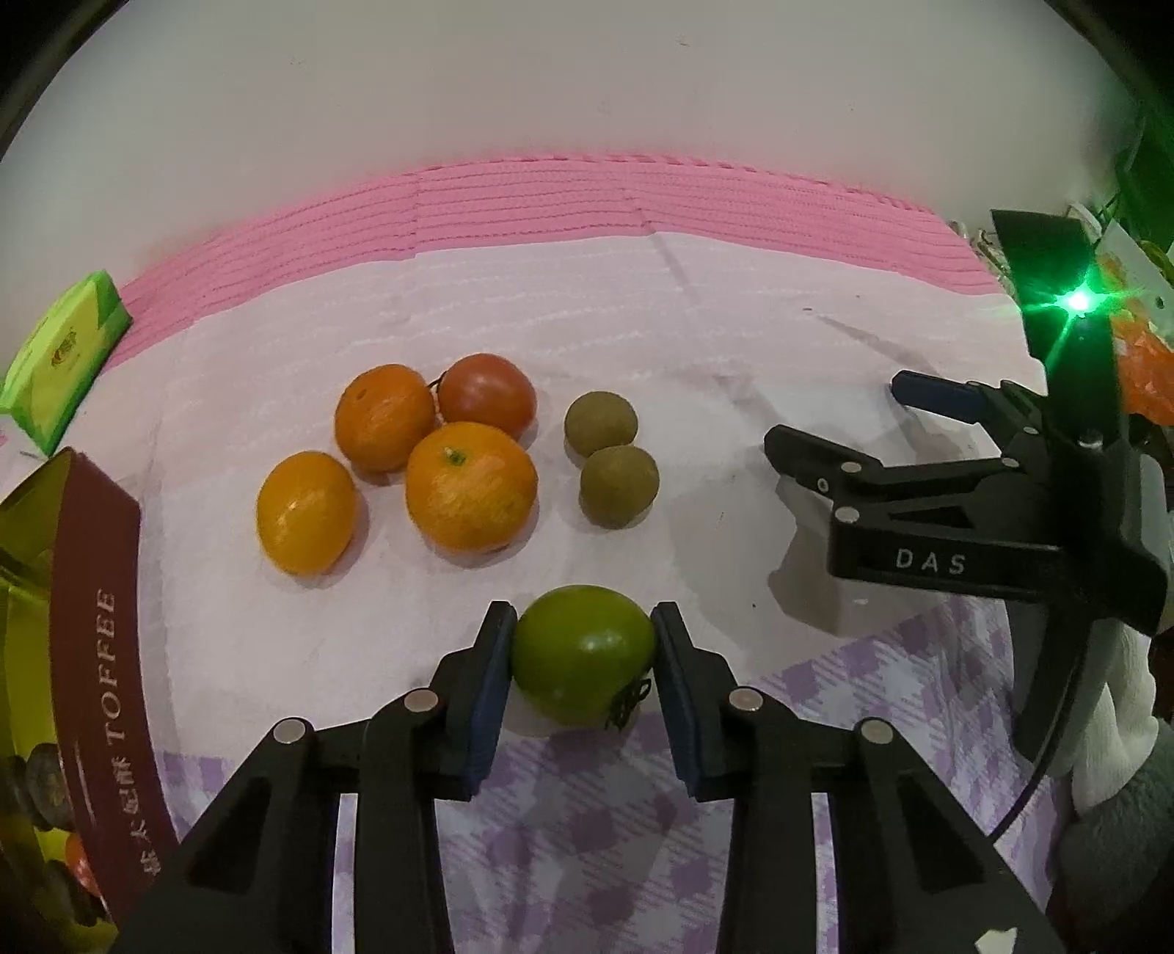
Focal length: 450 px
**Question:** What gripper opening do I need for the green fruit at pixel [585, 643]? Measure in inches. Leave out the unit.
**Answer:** 1.3

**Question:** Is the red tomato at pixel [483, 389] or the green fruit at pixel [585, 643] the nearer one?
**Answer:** green fruit

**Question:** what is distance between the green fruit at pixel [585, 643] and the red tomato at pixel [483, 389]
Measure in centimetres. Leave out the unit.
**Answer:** 9.5

